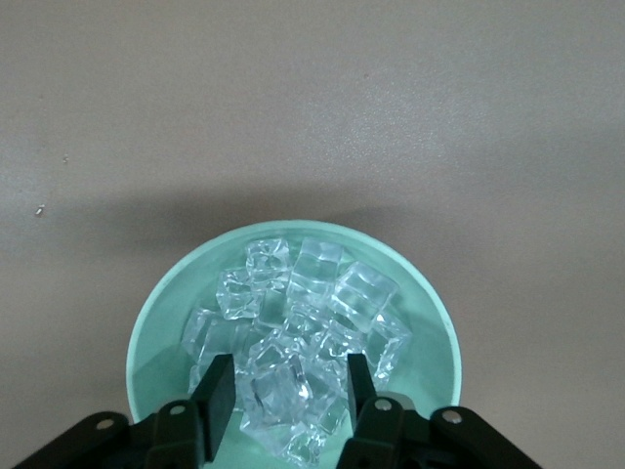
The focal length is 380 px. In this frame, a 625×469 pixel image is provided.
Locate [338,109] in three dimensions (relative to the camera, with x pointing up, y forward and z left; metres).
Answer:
(0.061, 0.184, -0.011)

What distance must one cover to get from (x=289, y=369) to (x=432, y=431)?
0.279 ft

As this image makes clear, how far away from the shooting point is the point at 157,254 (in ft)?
0.643

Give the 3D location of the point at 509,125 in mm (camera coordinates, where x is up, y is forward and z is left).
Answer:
(55, 185, -96)

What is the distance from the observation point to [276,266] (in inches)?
6.74

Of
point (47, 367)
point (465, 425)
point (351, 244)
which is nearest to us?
point (465, 425)

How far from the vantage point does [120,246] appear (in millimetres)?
194

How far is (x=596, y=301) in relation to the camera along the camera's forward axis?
0.199 meters

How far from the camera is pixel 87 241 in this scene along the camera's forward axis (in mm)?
194

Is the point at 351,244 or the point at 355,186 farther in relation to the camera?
the point at 355,186

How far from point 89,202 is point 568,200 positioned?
0.244 m

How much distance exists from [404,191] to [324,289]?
0.065 m

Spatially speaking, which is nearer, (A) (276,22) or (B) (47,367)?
(A) (276,22)

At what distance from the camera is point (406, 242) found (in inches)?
7.67

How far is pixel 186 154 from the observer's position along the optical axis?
18.7 cm

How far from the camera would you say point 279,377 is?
0.178m

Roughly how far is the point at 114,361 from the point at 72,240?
0.068 metres
